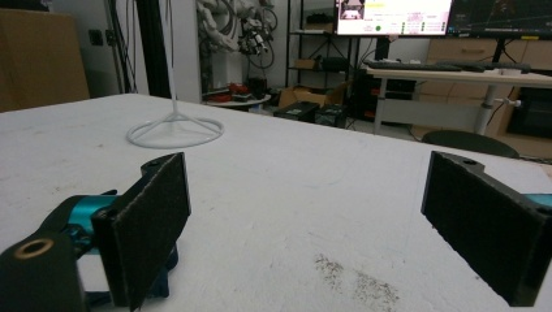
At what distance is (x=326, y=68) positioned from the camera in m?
3.13

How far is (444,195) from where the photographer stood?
8.9cm

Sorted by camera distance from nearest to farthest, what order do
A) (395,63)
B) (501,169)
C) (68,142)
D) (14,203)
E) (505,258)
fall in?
(505,258)
(14,203)
(501,169)
(68,142)
(395,63)

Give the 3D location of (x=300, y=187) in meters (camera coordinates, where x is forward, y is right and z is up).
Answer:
(0.275, 0.023, -0.031)

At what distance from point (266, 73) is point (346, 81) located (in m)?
1.20

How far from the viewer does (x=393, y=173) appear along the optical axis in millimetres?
307

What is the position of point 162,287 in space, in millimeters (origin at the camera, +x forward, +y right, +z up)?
(150, -61, -71)

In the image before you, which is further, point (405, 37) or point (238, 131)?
point (405, 37)

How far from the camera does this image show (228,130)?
1.436ft

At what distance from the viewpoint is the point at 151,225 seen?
0.242 feet

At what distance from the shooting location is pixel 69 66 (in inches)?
69.22

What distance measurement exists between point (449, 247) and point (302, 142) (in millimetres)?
230

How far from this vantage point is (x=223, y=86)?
10.896 feet

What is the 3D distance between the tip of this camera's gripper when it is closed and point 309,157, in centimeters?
23.3

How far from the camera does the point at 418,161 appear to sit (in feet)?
1.11

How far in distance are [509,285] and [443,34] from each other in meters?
1.86

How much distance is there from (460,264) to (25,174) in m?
0.40

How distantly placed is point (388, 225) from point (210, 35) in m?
3.07

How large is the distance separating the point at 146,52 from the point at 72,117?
1.07 meters

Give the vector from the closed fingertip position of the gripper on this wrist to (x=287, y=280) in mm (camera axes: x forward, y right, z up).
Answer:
(56, -2, -68)

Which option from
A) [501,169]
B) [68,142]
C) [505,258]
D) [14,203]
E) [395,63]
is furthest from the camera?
[395,63]

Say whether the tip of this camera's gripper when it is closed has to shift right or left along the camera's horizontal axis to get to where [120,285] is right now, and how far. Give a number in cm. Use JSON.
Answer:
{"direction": "left", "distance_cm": 4.2}

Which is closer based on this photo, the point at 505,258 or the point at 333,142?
the point at 505,258

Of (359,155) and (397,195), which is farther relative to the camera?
(359,155)

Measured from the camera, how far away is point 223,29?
3.09 metres

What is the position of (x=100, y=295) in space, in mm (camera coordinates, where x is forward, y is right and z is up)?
(146, -91, -73)

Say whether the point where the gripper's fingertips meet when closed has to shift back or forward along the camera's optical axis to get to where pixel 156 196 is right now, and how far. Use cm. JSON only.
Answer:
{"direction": "back", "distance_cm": 3.5}
